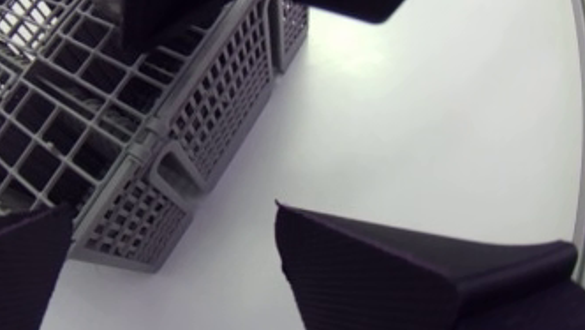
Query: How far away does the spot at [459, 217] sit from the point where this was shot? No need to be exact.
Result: 25 centimeters.
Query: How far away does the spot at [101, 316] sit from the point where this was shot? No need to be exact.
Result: 23 centimeters.
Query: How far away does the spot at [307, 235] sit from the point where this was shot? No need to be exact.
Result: 9 centimeters.
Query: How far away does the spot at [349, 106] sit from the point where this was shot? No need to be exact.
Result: 27 centimeters.
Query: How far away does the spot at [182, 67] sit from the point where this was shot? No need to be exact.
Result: 15 centimeters.
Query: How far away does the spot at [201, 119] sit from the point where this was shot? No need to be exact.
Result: 18 centimeters.
